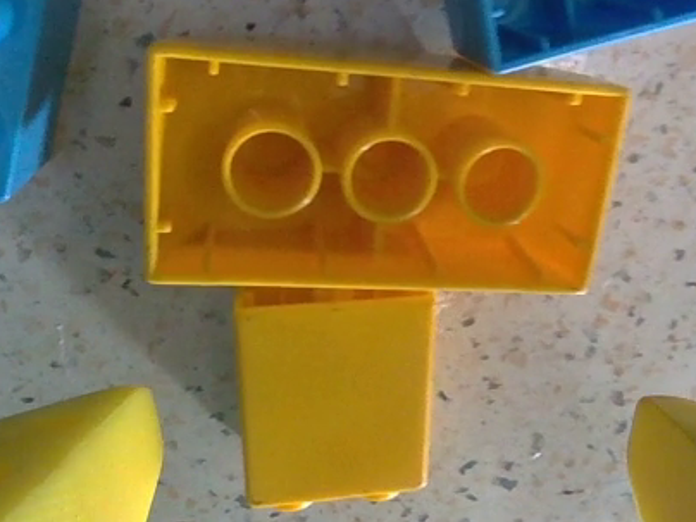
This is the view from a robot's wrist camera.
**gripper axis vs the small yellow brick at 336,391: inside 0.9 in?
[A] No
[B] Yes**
B

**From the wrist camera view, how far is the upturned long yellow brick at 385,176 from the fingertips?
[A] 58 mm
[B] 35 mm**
B

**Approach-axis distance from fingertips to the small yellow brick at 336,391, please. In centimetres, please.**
1.4 cm

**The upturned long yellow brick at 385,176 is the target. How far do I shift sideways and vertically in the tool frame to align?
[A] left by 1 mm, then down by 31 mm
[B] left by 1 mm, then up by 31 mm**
B

